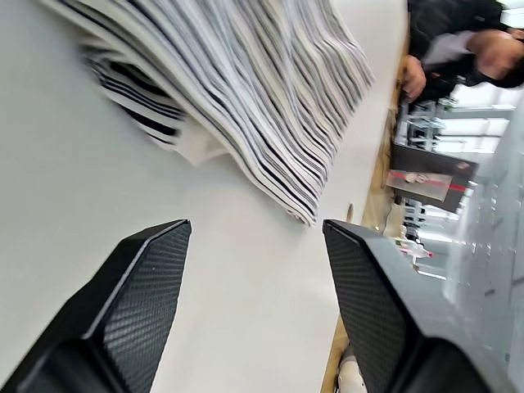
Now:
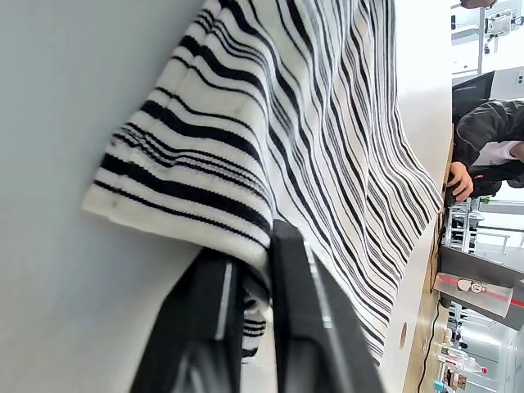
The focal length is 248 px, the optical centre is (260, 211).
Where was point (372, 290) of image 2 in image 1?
[305, 152]
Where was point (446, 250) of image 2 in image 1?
[397, 147]
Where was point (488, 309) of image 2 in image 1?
[430, 196]
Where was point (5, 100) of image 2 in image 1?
out of view
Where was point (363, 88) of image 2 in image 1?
out of view
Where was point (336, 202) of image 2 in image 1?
[258, 57]
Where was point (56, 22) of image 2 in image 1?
out of view
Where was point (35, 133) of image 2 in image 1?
out of view
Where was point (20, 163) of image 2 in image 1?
out of view
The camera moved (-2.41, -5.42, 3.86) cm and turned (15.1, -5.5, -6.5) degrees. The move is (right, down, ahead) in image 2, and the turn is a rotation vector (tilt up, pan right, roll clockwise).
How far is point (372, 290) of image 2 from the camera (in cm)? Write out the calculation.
Same point in image 1: (305, 152)
Lens distortion: small
Without the rotation = (305, 152) rotated by (-15.1, 5.5, 6.5) degrees = (331, 225)
Parallax in y = 225 - 290 = -65 px
Pixels from centre = 225 - 211 = 14 px
Depth = (focal length * move down - pixels from centre * move ahead) / parallax = (248 * (-5.42) - 14 * 3.86) / (-65) = (-1344.16 - 54.04) / (-65) = -1398.2 / (-65) = 21.5 cm
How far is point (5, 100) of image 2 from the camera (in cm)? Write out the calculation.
Same point in image 1: out of view, so can't triangulate
Depth ~ 6.1 cm
